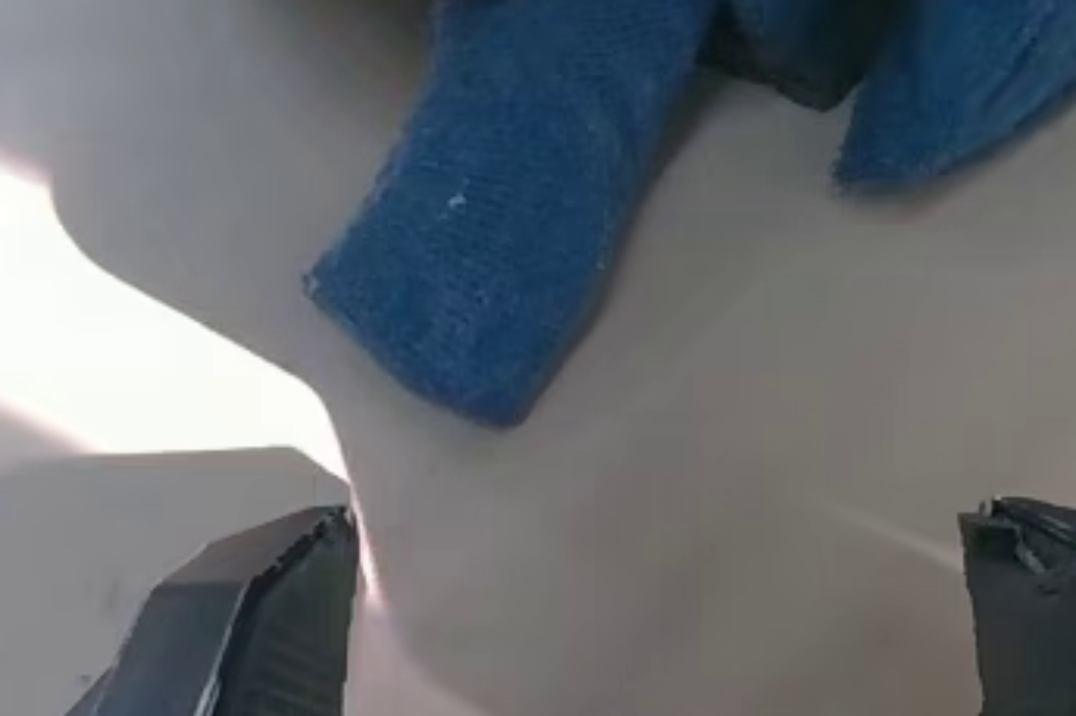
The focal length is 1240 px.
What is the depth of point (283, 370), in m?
0.159
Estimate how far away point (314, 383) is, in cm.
15.8
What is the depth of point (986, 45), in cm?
15.9
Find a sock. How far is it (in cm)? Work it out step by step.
Pixel: (470, 270)
Opposite edges: (435, 57), (652, 163)
Span in the image = sqrt((652 - 435)^2 + (163 - 57)^2) = 242 px
Real span ≈ 3.2 cm
Depth = focal length * real span / span in the image = 1240 * 3.2 / 242 = 16.4 cm
